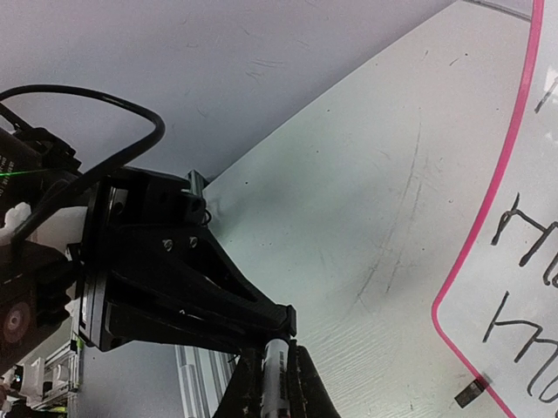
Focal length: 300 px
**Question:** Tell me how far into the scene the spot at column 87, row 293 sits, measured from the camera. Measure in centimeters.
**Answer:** 13.0 centimeters

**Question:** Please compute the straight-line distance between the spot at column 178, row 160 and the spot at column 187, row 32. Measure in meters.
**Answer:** 0.253 meters

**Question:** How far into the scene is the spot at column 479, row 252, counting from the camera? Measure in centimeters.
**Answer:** 16.8 centimeters

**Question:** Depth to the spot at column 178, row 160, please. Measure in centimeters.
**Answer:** 58.0 centimeters

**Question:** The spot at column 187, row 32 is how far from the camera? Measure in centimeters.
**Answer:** 42.8 centimeters

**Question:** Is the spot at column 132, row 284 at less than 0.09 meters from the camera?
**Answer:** No

